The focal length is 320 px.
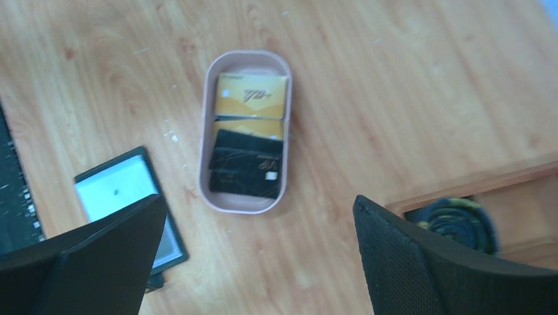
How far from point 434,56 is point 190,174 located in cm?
34.6

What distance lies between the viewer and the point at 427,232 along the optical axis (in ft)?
0.326

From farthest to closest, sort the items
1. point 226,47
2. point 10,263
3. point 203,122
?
point 226,47
point 203,122
point 10,263

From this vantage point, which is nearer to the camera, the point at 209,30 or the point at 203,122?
the point at 203,122

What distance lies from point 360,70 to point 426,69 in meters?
0.082

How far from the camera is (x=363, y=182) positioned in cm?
39.8

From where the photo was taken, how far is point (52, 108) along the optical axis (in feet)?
1.407

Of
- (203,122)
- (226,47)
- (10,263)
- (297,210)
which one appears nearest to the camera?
(10,263)

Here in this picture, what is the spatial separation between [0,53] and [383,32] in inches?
21.00

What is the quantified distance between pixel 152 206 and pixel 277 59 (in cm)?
28.3

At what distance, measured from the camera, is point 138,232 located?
0.386ft

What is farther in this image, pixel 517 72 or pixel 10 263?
pixel 517 72

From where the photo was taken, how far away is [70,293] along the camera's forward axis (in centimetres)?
7.8

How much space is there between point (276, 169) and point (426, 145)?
187mm

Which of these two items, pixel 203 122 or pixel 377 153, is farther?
pixel 377 153

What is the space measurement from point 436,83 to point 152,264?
0.395 metres

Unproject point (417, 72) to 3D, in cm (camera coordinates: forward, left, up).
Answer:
(40.8, -17.5, 10.7)

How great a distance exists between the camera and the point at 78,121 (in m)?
0.425

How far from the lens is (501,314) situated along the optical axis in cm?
5.6

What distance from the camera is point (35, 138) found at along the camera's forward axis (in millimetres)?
426

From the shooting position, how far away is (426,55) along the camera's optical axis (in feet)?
1.345

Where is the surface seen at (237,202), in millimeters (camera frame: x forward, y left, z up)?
(394, 51, -56)

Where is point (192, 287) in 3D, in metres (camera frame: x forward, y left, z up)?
(0.395, 0.109, -0.164)
